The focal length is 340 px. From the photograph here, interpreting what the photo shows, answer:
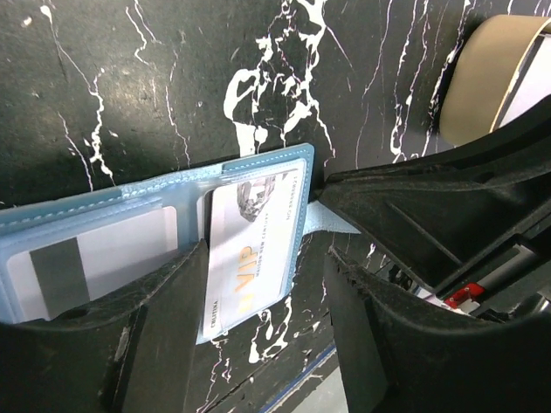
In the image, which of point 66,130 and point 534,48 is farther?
point 534,48

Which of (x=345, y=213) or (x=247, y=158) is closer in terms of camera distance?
(x=247, y=158)

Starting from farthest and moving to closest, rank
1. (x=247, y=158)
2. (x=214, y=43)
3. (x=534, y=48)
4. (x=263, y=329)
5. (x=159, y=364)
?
(x=534, y=48) → (x=263, y=329) → (x=247, y=158) → (x=214, y=43) → (x=159, y=364)

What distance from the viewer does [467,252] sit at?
16.8 centimetres

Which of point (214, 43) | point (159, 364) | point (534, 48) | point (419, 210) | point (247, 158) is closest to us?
point (159, 364)

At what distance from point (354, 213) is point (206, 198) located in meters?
0.09

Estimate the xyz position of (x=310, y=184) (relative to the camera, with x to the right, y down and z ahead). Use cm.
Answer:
(2.0, -1.2, 19.7)

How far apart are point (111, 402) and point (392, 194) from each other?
15.0cm

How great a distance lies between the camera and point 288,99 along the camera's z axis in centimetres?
15.6

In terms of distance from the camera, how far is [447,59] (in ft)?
0.82

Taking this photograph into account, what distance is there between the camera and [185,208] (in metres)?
0.14

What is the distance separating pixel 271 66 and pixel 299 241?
9.9 centimetres

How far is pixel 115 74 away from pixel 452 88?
0.25 m

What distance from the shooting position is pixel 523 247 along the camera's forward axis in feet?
0.49

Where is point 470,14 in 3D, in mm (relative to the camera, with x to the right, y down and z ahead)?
(139, -137, 244)

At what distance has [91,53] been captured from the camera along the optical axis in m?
0.10

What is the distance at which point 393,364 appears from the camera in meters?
0.07

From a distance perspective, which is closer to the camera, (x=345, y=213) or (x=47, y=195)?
(x=47, y=195)

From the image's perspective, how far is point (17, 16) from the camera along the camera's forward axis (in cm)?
8.1

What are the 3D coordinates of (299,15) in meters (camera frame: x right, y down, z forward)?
(0.010, -0.078, 0.140)

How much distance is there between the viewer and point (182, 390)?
108 mm

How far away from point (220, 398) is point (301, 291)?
0.09 m

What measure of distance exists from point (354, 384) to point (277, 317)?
15.0 centimetres
